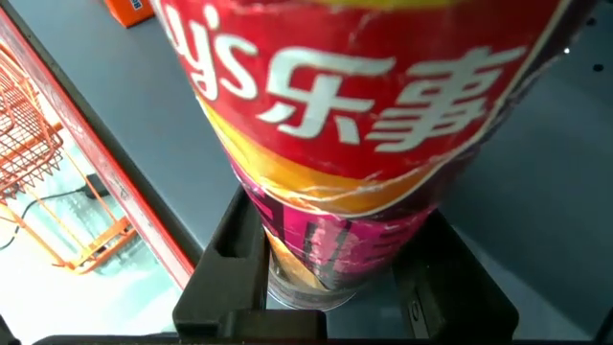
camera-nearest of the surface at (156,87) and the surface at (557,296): surface at (557,296)
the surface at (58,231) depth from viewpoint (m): 1.276
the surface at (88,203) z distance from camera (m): 1.336
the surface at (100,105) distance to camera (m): 0.265
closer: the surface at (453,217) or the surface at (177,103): surface at (453,217)
